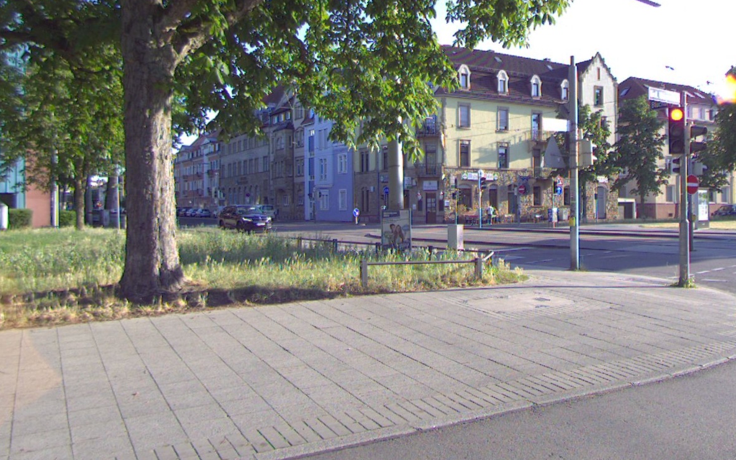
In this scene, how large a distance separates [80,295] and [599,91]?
6460 centimetres

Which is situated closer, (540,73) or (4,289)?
(4,289)

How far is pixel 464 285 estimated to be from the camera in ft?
29.6

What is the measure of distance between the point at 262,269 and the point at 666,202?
6939 cm

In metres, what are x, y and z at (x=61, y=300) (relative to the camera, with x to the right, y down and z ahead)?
(-3.50, 0.77, 7.49)

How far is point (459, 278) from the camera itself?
31.8 ft

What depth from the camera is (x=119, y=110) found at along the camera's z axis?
7.93m

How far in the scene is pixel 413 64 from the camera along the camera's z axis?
11673 mm

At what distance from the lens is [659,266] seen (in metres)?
13.5

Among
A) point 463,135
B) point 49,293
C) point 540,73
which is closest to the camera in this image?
point 49,293

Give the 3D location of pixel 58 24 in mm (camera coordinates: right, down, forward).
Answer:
(-5137, -3308, 10612)

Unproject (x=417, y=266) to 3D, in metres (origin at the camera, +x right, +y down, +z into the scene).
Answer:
(0.87, 0.61, 10.57)

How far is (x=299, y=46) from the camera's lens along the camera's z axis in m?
11.1

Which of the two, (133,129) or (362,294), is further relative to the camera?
(362,294)

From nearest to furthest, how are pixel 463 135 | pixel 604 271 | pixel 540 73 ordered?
pixel 604 271
pixel 463 135
pixel 540 73

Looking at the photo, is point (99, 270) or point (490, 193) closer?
point (99, 270)

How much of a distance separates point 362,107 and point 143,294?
18.7ft

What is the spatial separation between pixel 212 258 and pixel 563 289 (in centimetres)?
721

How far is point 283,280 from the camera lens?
28.8 feet

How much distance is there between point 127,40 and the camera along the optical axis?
306 inches

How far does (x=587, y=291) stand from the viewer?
8680 millimetres

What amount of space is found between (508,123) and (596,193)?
1385 cm

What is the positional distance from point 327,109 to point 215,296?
5.46 meters
